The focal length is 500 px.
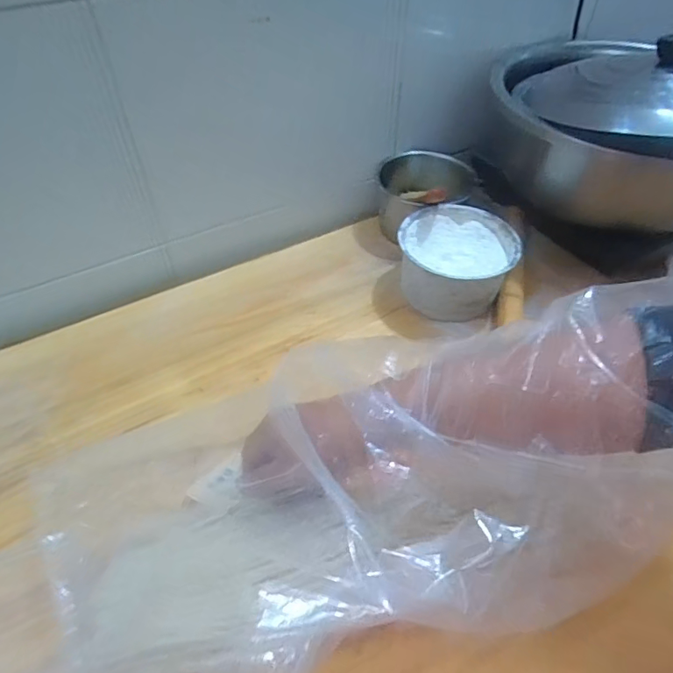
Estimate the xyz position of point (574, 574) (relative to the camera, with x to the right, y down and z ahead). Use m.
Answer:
(0.147, 0.147, 0.307)

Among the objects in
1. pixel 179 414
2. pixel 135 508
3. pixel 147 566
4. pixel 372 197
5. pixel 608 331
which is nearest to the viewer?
pixel 608 331

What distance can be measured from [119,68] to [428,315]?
0.392m

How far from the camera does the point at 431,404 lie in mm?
323

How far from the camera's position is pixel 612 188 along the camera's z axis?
1.716 feet

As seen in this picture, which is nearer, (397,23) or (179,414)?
(179,414)

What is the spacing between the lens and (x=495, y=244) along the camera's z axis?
1.888ft

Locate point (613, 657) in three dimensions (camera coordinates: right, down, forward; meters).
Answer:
(0.193, 0.224, 0.346)

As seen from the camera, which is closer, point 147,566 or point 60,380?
point 147,566

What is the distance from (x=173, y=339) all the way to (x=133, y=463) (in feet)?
0.492

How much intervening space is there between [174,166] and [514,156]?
1.329ft

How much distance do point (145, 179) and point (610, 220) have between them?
20.37 inches

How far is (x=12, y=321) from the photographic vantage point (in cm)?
54.0

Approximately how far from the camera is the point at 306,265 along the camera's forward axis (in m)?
0.632

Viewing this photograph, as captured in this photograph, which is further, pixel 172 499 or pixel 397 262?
pixel 397 262

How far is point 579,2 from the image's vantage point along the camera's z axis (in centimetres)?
73.4

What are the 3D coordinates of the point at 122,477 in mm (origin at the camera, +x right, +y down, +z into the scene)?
(-189, 124, 439)

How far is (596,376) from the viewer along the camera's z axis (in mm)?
293

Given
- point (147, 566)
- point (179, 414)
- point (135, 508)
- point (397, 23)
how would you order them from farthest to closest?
point (397, 23) > point (179, 414) > point (135, 508) > point (147, 566)

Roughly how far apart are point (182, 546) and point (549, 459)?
0.270m

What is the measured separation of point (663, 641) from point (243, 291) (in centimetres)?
50.5

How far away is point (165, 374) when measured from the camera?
0.520 m

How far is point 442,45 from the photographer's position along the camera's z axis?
71.6 cm
